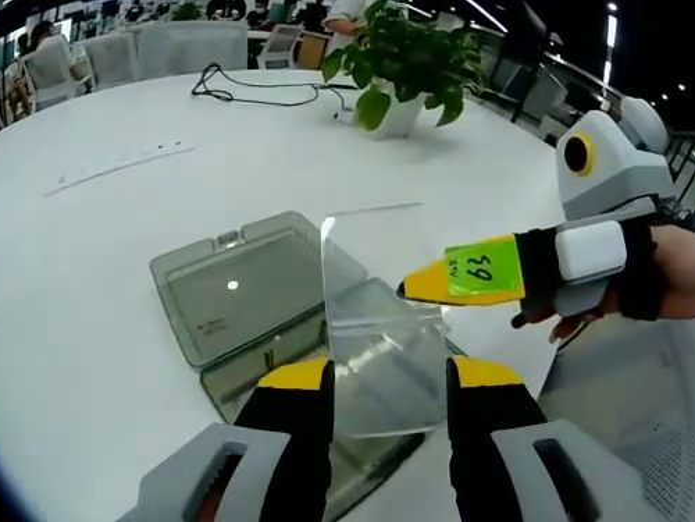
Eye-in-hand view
* **sensor-to-surface at column 213, row 208 distance:** 0.323 metres.
* **straight-line distance the surface at column 560, row 233 to the surface at column 483, row 176:** 0.564 metres.
* **the surface at column 339, row 323 depth from viewpoint:** 0.139 metres.
* **camera distance difference the surface at column 602, row 36 vs the surface at column 560, row 233:** 2.059 metres.
* **estimated depth of the surface at column 334, row 88:** 0.844 metres.
* **depth reading for the surface at column 483, row 176:** 0.585 metres.
* **viewer distance to the surface at column 256, row 265:** 0.251 metres.
